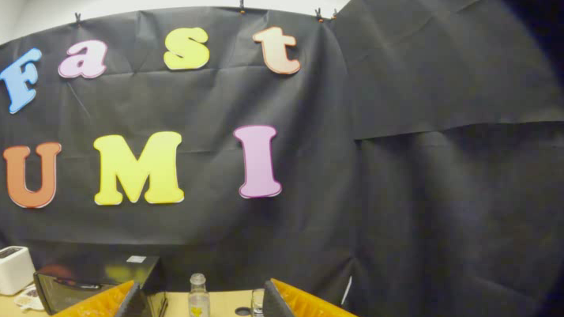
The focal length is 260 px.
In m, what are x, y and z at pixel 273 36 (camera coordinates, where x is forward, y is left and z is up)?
(1.061, -0.010, 0.639)

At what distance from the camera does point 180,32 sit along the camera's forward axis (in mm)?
931

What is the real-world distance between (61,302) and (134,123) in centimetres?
75.3

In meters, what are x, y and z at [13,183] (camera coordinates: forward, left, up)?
(0.589, 1.073, -0.074)

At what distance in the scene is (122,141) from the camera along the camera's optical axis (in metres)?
0.796

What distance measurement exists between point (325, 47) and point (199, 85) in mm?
646

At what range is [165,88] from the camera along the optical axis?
87.7cm

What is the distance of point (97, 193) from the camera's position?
73.2cm

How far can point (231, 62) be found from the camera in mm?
983

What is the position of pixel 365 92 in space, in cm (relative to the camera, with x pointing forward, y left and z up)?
(99.9, -36.8, 31.5)

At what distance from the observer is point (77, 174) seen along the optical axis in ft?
2.321

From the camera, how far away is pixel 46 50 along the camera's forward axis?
0.669 meters

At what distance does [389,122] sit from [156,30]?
1037mm

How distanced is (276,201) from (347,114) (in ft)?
1.755

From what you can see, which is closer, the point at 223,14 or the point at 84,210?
the point at 84,210

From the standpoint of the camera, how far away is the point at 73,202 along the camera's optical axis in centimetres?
68.8

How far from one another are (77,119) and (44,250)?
0.633 meters

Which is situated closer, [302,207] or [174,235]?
[174,235]

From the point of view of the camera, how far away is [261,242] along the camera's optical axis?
915 millimetres

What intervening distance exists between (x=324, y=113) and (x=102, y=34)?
104.9cm
